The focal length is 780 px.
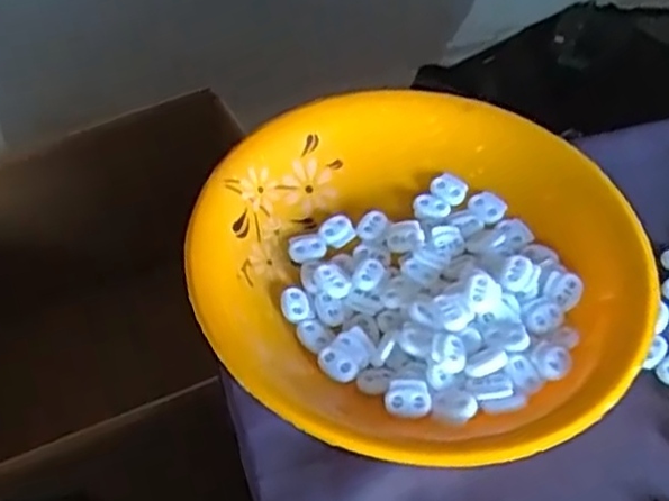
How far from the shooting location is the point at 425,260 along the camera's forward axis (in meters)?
0.449

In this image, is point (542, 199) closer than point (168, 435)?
Yes

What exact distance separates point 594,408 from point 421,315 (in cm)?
9.5

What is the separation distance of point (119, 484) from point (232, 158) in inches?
13.00

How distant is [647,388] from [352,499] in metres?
0.169

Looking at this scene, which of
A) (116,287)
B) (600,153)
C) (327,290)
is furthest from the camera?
(116,287)

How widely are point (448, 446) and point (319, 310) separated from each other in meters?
0.108

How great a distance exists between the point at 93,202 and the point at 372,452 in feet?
2.530

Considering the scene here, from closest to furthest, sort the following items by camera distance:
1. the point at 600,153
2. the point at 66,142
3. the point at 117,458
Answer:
the point at 600,153 → the point at 117,458 → the point at 66,142

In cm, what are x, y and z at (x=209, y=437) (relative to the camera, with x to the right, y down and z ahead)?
(-10.6, 15.7, 65.1)

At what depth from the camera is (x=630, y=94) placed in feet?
2.818

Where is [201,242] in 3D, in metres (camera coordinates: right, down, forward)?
(-0.074, -0.005, 0.428)

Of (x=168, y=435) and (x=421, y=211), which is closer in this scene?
(x=421, y=211)

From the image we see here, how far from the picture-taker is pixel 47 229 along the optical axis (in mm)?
1060

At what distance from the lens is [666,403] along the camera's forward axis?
0.421 m

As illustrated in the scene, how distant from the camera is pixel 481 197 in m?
0.488

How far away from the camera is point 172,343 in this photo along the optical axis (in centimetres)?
131.7

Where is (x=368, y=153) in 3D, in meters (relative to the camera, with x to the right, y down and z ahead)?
(0.021, -0.063, 0.506)

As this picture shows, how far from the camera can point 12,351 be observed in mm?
1223

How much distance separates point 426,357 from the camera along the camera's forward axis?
403 millimetres

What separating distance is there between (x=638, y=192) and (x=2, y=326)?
3.206 ft

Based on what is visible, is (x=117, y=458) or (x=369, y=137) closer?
(x=369, y=137)

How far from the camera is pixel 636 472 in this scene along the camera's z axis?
0.396 metres
